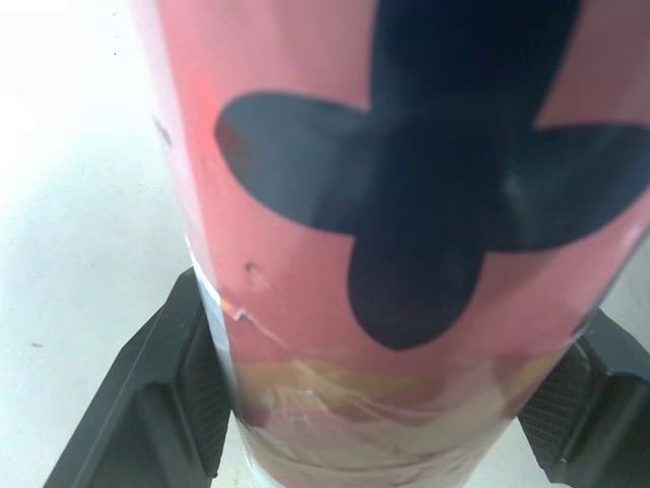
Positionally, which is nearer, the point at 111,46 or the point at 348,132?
the point at 348,132

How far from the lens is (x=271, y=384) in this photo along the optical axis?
5.8 cm

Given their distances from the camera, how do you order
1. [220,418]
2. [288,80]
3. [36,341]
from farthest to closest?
[36,341], [220,418], [288,80]

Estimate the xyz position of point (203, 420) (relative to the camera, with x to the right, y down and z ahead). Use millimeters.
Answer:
(-20, 28, 64)

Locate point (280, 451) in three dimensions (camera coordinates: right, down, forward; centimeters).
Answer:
(-0.8, 3.5, 6.6)

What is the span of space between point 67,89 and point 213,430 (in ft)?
0.439

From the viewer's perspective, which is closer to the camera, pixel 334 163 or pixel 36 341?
pixel 334 163

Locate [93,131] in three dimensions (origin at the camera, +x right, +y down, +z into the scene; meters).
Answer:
(-0.080, -0.038, 0.136)

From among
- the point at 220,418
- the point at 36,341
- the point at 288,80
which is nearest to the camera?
the point at 288,80

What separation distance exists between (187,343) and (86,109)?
116mm

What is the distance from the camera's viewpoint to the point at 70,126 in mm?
137

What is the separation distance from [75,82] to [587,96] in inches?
6.20

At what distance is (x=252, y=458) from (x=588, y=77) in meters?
0.082

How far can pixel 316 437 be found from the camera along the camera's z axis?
6.0cm

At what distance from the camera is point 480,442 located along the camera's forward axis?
0.067 m

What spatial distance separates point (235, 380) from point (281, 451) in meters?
0.015

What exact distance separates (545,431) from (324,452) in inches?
1.50

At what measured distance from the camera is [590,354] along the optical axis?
0.200 ft

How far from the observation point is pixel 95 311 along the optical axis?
0.405 ft

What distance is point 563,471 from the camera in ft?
0.215

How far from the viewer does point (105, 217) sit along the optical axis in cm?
13.0

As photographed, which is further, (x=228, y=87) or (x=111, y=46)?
(x=111, y=46)

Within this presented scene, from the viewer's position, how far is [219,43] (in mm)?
42
